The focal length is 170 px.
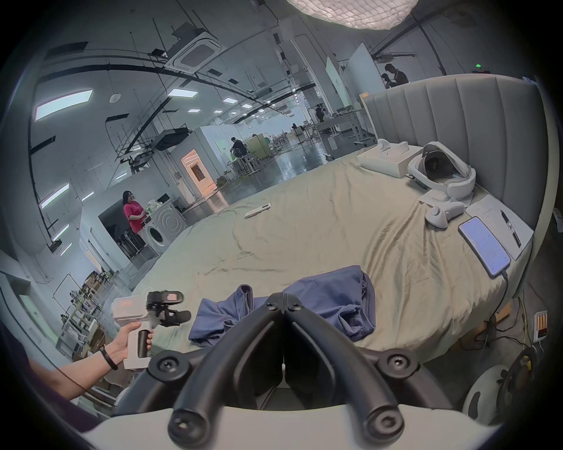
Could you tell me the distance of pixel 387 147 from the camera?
590 mm

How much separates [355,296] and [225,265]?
48.9cm

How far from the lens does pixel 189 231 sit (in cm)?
136.2

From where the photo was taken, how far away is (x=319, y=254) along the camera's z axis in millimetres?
439

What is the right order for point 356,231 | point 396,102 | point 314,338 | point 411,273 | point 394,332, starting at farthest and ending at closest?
point 396,102
point 356,231
point 411,273
point 394,332
point 314,338

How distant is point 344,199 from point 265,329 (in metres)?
0.610

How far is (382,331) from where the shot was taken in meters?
0.208

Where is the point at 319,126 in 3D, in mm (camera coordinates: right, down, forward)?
(741, -1911, 2814)

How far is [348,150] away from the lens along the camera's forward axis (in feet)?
9.897

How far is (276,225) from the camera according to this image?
0.690m

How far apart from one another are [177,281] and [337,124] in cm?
348.4

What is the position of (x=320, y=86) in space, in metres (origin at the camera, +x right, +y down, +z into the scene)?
(1.329, -4.675, 4.239)

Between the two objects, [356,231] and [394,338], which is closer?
[394,338]

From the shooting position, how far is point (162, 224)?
96.91 inches

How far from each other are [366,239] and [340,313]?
23.2 cm

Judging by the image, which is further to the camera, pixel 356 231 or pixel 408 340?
pixel 356 231

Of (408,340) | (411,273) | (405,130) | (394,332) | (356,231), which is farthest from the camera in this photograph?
(405,130)

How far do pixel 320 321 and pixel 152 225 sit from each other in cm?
324.7

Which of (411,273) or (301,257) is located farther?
(301,257)

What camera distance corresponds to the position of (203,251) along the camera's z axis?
817mm

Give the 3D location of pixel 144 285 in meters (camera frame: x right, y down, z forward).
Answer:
(-0.939, 0.414, 0.846)

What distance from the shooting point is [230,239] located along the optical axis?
2.567ft

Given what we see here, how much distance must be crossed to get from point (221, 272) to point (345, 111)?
3.760 m
